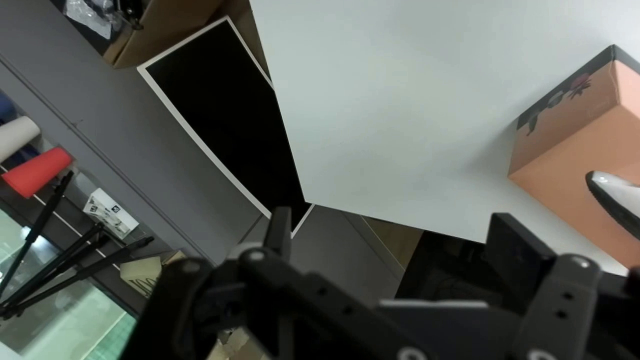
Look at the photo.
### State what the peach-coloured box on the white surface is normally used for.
It is normally used for holding or packaging items.

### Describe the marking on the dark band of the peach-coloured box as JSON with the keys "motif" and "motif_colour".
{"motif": "floral", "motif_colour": "pink"}

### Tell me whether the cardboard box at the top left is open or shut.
Open

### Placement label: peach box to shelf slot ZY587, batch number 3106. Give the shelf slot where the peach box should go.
The peach box should go to shelf slot ZY587.

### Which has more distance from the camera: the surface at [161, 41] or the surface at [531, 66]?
the surface at [161, 41]

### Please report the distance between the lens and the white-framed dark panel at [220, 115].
1.318 m

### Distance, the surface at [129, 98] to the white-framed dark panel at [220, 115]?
0.309 m

